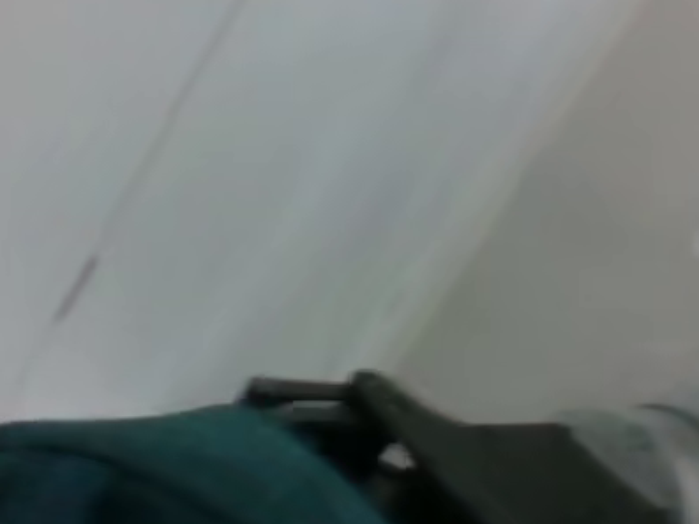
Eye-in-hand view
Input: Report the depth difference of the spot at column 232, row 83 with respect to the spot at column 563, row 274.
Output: -0.94 m.
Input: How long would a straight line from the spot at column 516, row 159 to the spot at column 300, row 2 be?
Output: 0.83 m.
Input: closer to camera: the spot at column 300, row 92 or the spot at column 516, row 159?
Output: The spot at column 300, row 92.
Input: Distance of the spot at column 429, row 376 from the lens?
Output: 1.61 m.
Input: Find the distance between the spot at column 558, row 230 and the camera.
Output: 1.56 m.
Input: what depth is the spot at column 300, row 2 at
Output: 0.64 m.
